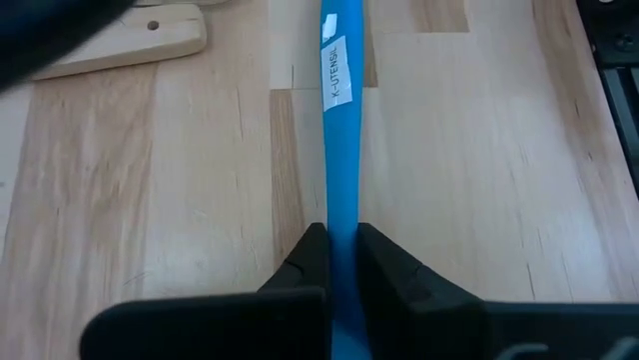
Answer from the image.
Reaching the blue handle @ 338,214 means the fingers travel 0.2 inches left, 0.6 inches up and 0.5 inches back.
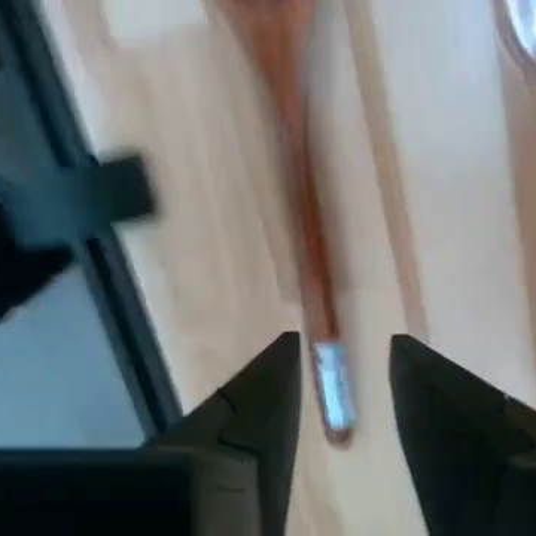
Reaching the wooden spoon @ 305,224 means the fingers travel 0.4 inches left, 0.4 inches up and 2.9 inches forward.
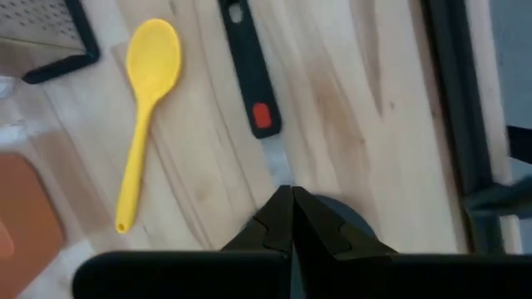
Reaching the yellow spoon @ 147,106 means the fingers travel 4.4 inches left, 0.4 inches up and 5.1 inches forward.
